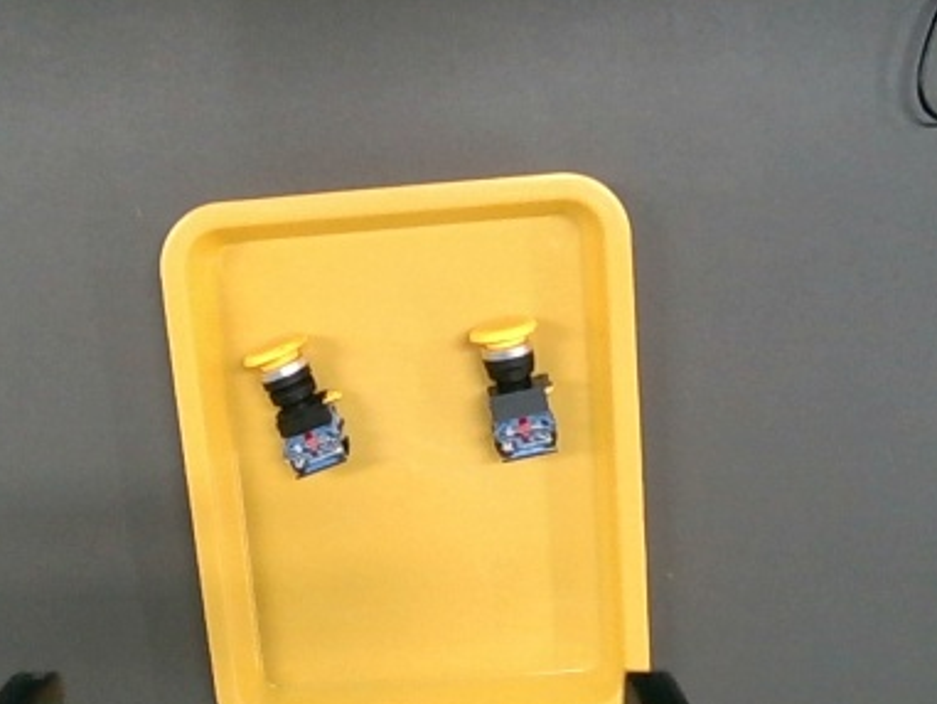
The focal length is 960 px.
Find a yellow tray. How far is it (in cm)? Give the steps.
Location: (426, 589)
Endpoints: (187, 479), (641, 446)
Apparent size = √((641 - 187)² + (479 - 446)²) = 455 px
True size ≈ 26.7 cm
Depth = focal length · true size / apparent size = 960 · 26.7 / 455 = 56.3 cm
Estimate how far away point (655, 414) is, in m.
0.574
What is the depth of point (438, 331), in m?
0.570
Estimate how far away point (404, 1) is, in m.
0.542
